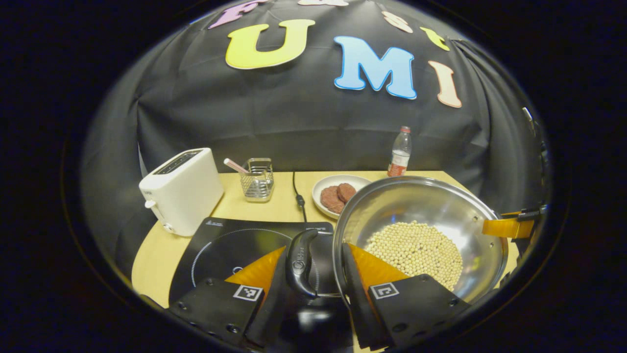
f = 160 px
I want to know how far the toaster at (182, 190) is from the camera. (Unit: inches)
I'd estimate 10.3 in.
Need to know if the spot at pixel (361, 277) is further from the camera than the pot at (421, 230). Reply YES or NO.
NO
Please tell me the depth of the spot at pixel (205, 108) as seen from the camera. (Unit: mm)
Maybe 414 mm.
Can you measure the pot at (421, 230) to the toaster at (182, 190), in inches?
Somewhere around 18.9 in.
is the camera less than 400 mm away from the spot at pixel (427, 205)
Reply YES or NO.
YES
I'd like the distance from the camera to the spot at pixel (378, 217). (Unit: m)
Close to 0.209 m.
